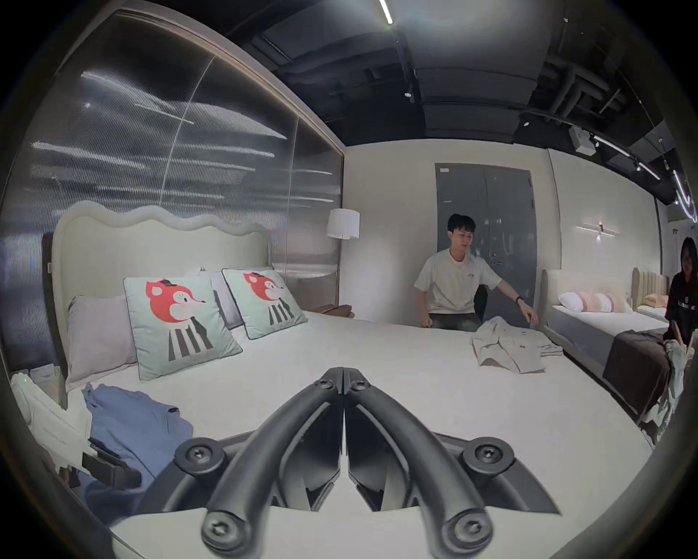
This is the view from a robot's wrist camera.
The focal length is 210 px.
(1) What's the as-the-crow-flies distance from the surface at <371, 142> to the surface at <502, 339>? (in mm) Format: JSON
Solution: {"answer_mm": 3151}
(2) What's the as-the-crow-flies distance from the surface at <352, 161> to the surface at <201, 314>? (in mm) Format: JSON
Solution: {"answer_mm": 3068}
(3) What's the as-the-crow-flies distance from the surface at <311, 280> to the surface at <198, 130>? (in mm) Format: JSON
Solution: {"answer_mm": 1856}
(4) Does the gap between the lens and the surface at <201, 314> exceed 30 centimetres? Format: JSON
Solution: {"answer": true}
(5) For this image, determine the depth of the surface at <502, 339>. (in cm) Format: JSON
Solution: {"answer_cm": 80.1}
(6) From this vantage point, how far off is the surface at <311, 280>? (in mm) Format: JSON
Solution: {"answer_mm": 2338}
